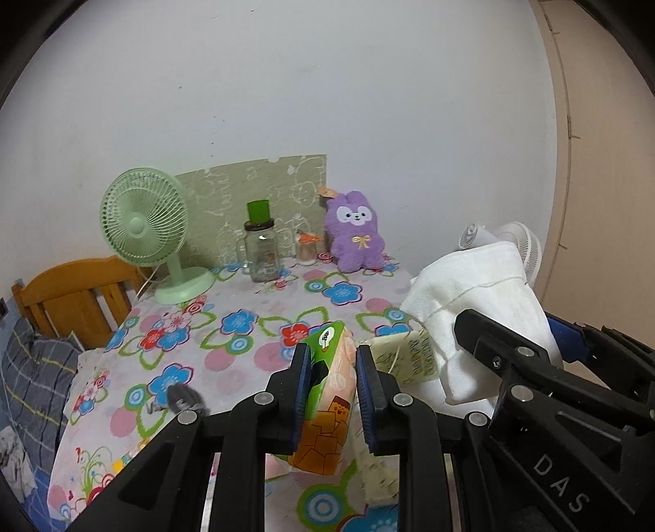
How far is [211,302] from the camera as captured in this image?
1.689 ft

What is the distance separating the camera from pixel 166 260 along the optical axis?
0.461 meters

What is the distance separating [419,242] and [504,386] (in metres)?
0.781

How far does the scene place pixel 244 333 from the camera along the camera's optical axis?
1.382ft

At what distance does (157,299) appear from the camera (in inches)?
20.58

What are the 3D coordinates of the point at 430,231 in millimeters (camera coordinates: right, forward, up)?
(329, 775, 181)

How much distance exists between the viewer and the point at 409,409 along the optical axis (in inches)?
2.78

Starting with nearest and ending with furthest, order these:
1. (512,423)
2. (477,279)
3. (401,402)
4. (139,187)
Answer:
(512,423) < (401,402) < (477,279) < (139,187)

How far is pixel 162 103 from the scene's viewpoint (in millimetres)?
424

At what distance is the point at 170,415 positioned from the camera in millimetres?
260

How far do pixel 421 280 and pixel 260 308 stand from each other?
0.404 m

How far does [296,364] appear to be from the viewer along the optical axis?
10.0 centimetres

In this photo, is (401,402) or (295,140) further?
(295,140)

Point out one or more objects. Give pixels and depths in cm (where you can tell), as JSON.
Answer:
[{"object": "box", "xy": [409, 360], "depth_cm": 26.7}, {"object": "green lid", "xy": [258, 211], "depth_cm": 52.1}, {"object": "flowered table", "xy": [229, 327], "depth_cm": 43.6}, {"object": "wooden headboard", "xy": [74, 295]}, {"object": "purple plush bunny", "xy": [355, 233], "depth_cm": 59.4}, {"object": "green desk fan", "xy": [147, 229], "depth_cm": 38.7}]

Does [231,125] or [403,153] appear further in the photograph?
[403,153]

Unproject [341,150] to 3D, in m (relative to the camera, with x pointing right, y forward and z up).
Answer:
(0.029, 0.608, 0.364)

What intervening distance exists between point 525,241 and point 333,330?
0.751 m

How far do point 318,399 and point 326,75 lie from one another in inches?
28.37
